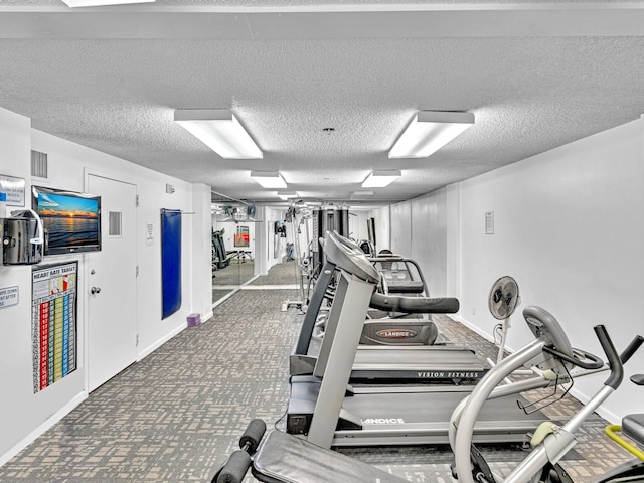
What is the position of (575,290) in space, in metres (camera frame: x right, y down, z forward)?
(2.36, 0.46, 3.60)

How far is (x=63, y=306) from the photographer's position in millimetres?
3328

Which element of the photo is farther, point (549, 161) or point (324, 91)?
point (549, 161)

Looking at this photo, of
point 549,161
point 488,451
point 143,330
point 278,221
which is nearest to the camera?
point 488,451

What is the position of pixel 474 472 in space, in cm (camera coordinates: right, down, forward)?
(81, 122, 205)

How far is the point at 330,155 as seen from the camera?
431cm

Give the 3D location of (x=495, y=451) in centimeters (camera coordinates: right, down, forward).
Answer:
(123, 148, 273)

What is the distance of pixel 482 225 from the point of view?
5664 millimetres

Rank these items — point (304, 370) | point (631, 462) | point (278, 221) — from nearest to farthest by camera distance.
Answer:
point (631, 462)
point (304, 370)
point (278, 221)

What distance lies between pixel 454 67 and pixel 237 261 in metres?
9.84

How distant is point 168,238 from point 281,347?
227 cm

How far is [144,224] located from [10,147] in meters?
2.26

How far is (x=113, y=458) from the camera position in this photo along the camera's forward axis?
2.64 metres

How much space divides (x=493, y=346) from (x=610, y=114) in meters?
3.28

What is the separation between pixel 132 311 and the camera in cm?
453

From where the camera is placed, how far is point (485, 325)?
555 cm

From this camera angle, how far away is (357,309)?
7.02 ft

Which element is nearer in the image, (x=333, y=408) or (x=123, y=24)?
(x=123, y=24)

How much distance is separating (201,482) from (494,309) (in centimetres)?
267

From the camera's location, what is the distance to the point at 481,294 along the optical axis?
18.6ft

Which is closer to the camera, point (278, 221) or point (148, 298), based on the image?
point (148, 298)

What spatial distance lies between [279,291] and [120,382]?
5.81m

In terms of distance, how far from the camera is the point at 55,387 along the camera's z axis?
126 inches
